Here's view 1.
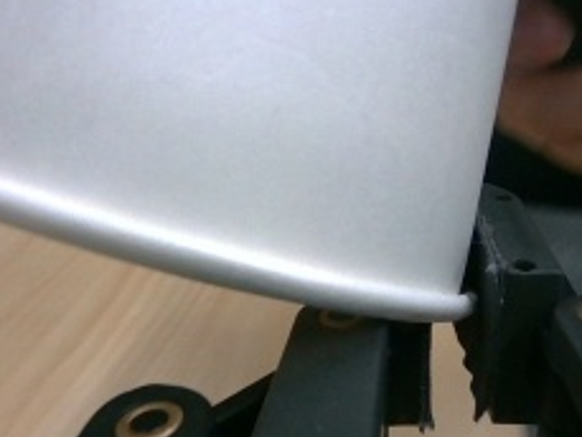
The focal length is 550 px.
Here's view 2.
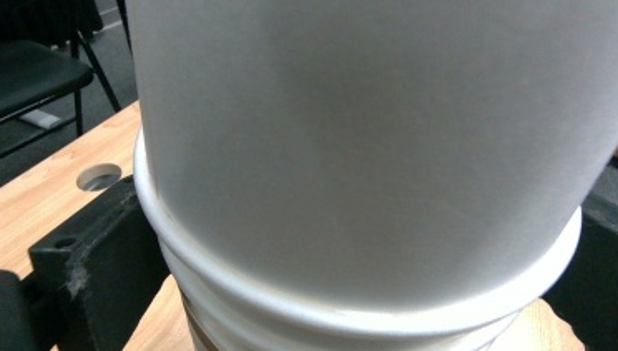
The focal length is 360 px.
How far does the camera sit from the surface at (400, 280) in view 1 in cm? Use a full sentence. The depth of the surface at (400, 280) in view 1 is 7.2 centimetres.
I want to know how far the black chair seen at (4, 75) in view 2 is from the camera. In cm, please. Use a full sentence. Looking through the camera, the black chair seen at (4, 75) in view 2 is about 98.1 centimetres away.
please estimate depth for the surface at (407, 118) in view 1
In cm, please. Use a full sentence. Along the camera's viewing axis, the surface at (407, 118) in view 1 is 7.0 centimetres out.
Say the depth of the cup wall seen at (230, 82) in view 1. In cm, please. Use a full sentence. The cup wall seen at (230, 82) in view 1 appears at a camera distance of 6.6 centimetres.
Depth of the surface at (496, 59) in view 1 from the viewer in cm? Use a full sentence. The depth of the surface at (496, 59) in view 1 is 8.0 centimetres.
